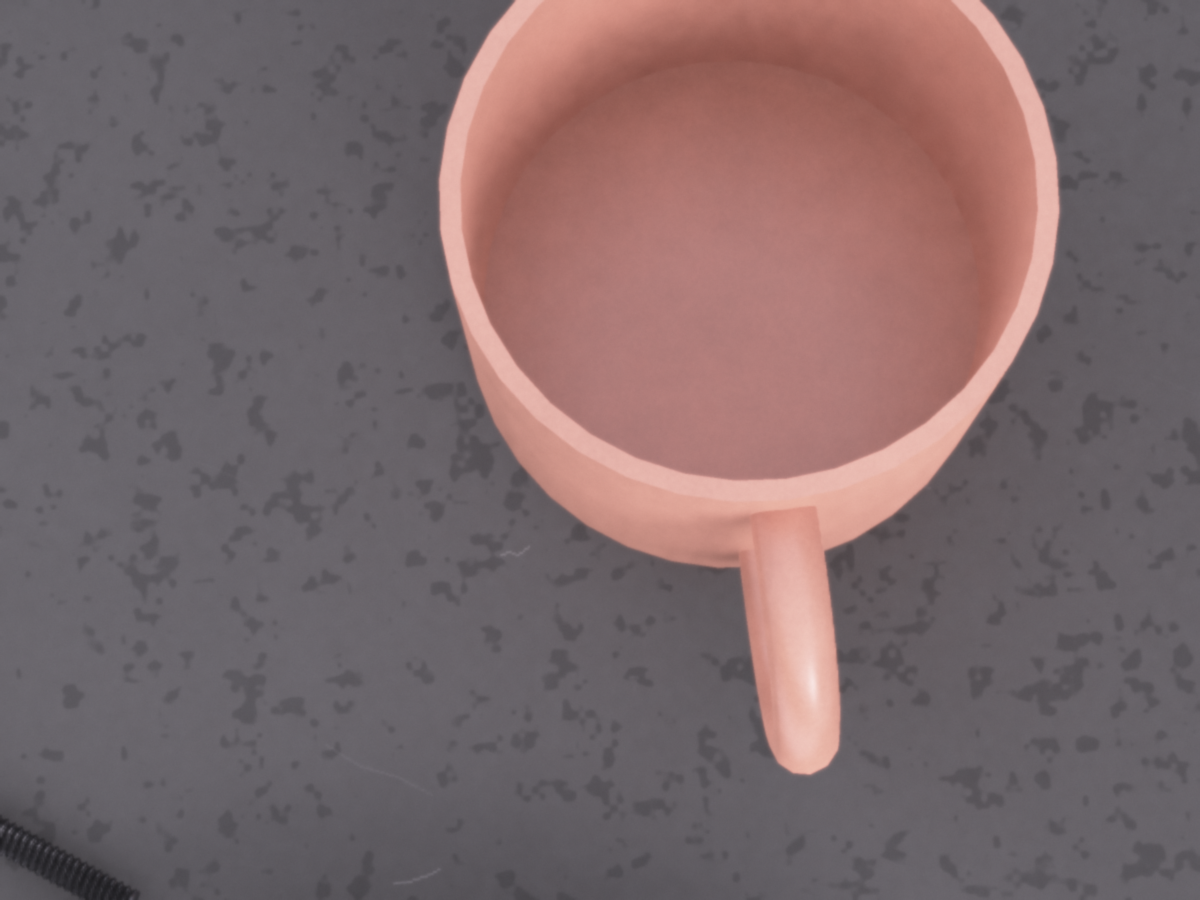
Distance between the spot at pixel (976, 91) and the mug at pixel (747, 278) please 6.4cm
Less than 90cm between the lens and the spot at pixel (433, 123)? yes
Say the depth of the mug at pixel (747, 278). 50.7cm
